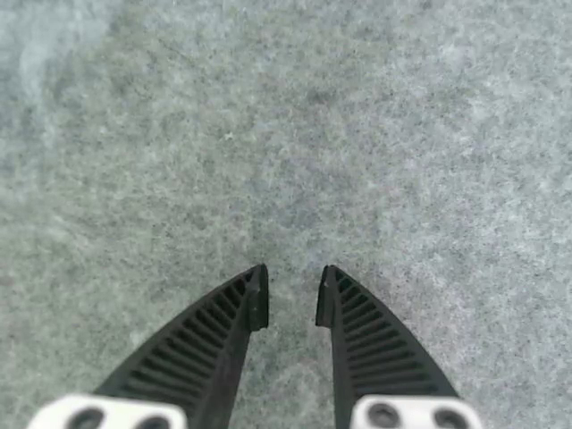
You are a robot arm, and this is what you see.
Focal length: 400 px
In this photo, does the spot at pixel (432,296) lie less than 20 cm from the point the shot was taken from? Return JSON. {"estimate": true}
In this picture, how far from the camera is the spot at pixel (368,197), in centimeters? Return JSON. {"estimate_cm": 14.4}
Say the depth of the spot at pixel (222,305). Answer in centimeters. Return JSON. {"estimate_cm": 11.0}
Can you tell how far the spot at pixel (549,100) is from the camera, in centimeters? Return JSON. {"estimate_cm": 15.8}
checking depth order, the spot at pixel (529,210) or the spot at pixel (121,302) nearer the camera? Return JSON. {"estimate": "spot at pixel (121,302)"}
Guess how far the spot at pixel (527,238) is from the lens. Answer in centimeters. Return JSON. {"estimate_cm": 15.2}
